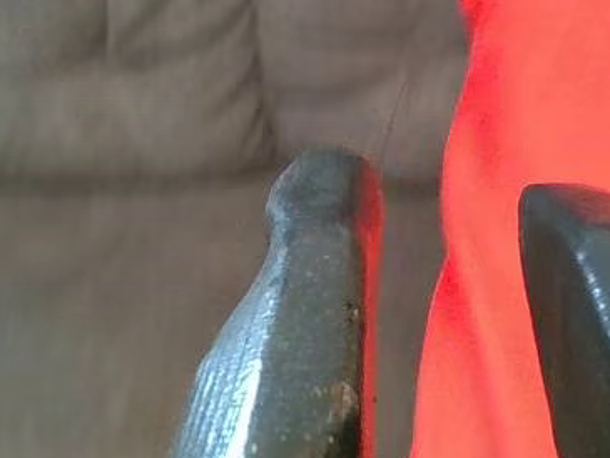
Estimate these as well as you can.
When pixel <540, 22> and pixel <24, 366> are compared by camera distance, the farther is pixel <24, 366>.
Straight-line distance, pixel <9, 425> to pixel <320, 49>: 36.5 cm.
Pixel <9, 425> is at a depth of 52.3 cm.
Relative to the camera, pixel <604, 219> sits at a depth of 7.3 cm.
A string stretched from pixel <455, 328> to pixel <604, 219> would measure 29.3 cm.
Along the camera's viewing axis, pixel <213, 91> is 62.9 cm out.
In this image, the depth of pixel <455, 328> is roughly 35.7 cm.
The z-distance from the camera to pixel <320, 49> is 57.2 cm.
